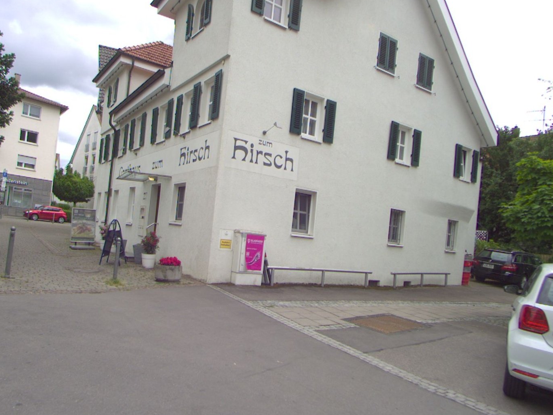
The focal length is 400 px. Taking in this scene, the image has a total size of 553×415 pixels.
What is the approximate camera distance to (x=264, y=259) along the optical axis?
975 cm

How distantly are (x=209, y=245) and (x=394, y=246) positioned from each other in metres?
6.37

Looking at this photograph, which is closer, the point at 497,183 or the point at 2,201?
the point at 497,183

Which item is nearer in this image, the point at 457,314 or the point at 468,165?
the point at 457,314

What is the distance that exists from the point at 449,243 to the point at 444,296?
338cm

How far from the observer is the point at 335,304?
28.2 ft

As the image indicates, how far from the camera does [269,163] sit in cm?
1019

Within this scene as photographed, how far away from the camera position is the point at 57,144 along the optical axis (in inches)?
1621

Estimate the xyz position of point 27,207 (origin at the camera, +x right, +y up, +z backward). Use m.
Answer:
(-25.67, 0.02, -39.26)

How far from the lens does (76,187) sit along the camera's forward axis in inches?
1700

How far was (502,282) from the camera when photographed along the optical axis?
63.1 ft

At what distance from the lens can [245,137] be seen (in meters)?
9.81

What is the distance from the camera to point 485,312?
10345 mm

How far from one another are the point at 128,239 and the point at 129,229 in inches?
14.9

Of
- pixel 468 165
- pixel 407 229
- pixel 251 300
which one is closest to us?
pixel 251 300

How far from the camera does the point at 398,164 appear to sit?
13.1m

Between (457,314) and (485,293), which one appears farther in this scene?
(485,293)

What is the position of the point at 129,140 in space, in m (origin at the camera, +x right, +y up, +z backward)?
(-5.86, 2.56, -15.65)

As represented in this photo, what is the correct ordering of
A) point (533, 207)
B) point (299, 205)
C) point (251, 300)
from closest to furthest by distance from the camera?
point (251, 300)
point (533, 207)
point (299, 205)

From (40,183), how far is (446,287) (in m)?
39.9

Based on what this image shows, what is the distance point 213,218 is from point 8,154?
38.1 metres

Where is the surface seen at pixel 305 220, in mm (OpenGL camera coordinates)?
(778, -363, -11095)

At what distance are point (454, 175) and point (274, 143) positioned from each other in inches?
305
